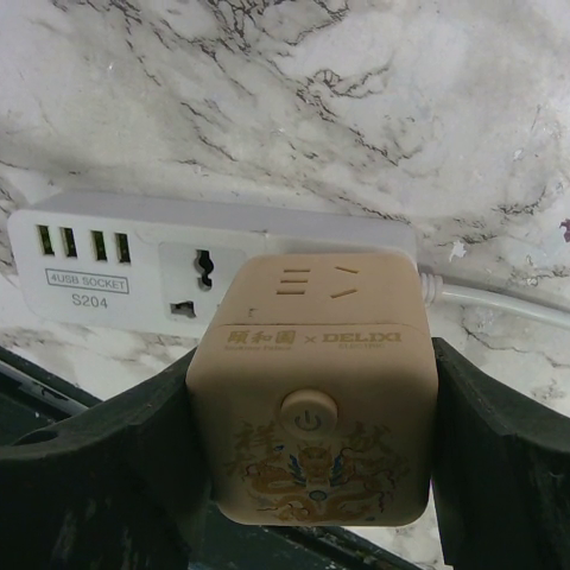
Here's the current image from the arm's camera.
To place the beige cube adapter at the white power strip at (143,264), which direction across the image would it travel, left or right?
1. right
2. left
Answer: 2
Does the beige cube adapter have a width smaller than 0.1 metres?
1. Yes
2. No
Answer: 1
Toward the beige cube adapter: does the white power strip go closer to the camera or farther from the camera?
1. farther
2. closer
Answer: 2
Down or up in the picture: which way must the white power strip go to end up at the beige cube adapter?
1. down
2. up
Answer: 1
